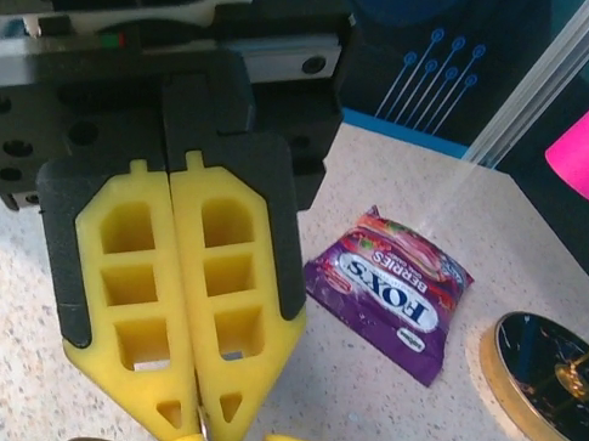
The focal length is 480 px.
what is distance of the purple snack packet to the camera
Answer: Approximately 15.8 in.
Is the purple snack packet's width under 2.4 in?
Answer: No.
